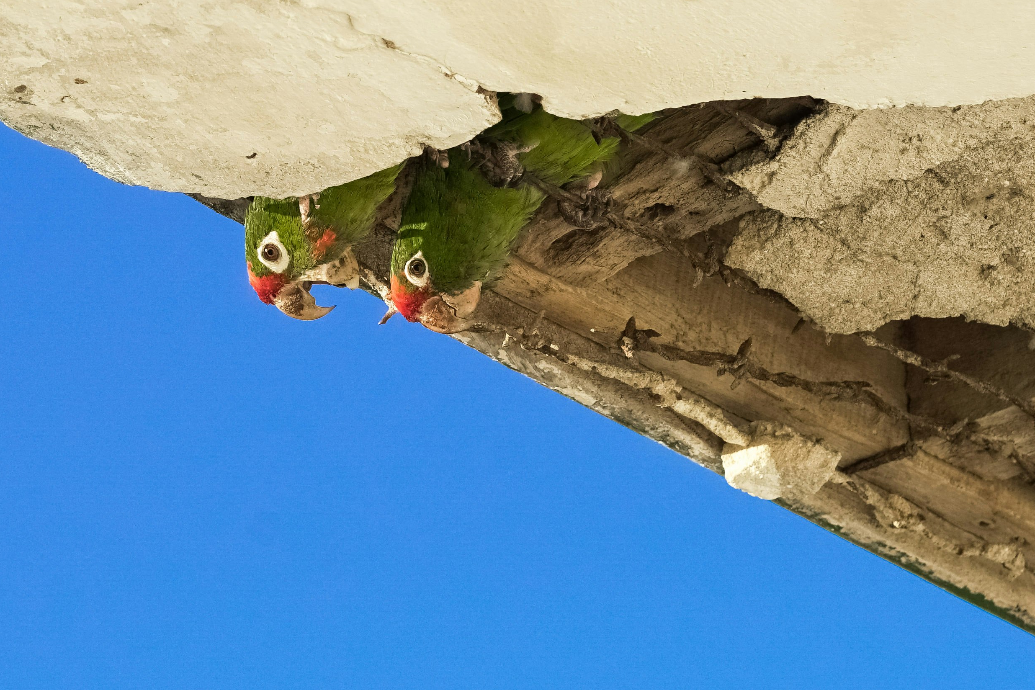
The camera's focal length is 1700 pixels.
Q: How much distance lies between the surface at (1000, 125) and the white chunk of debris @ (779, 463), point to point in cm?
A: roughly 24.6 centimetres
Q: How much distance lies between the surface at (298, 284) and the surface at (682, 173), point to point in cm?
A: roughly 20.3 centimetres
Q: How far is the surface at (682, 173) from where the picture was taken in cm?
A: roughly 86.3 centimetres
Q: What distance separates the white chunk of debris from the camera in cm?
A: roughly 96.7 centimetres
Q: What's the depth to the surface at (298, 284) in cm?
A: roughly 85.1 centimetres
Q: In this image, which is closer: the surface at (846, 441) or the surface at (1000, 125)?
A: the surface at (1000, 125)
